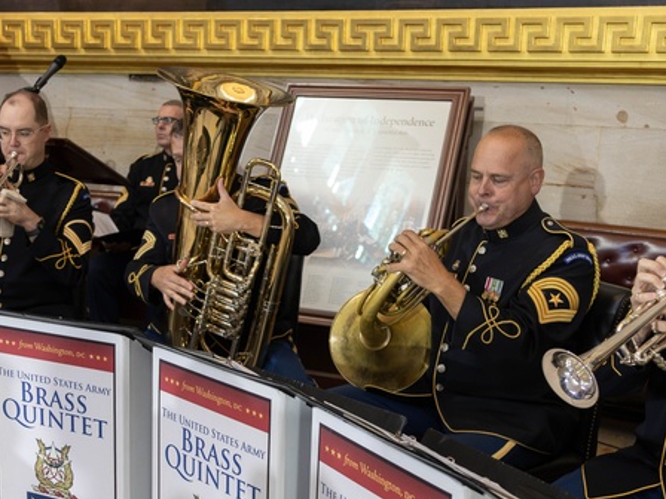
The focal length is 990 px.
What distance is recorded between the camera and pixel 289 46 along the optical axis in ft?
18.9

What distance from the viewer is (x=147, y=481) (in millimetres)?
2816

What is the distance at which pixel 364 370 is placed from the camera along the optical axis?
3191mm

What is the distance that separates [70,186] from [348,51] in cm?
211

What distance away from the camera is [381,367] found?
3198 millimetres

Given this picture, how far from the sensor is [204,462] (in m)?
2.44

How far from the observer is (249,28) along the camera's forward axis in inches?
230

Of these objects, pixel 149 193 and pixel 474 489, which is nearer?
pixel 474 489

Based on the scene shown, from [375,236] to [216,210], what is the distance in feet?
7.28

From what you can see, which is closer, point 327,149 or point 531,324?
point 531,324

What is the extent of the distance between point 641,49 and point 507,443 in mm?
2664

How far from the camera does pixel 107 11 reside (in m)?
6.37

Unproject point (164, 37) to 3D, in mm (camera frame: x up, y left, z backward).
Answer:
(1278, 1027, -6097)

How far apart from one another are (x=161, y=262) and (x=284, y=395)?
166 cm

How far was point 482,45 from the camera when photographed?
17.2ft

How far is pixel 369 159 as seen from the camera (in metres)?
5.43

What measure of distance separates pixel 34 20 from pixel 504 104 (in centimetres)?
313

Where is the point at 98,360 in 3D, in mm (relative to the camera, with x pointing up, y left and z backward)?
(-308, 651, -2719)

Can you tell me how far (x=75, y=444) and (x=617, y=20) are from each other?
11.1ft

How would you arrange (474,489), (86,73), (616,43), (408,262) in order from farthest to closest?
(86,73)
(616,43)
(408,262)
(474,489)

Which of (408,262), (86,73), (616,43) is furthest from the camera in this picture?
(86,73)

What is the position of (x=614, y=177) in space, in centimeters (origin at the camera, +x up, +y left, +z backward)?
(36, -142, -514)

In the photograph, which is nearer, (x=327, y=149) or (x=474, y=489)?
(x=474, y=489)
